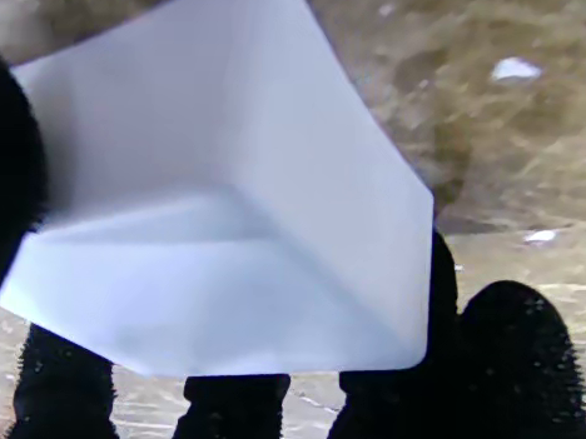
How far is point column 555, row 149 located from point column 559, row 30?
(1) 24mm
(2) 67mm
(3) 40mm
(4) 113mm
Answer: (1)
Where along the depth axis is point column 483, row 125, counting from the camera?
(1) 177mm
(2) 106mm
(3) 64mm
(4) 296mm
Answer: (2)
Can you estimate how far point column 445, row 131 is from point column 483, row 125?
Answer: 5mm
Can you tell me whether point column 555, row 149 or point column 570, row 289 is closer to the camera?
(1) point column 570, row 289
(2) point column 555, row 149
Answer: (2)
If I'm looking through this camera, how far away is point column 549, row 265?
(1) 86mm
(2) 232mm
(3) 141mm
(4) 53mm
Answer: (3)
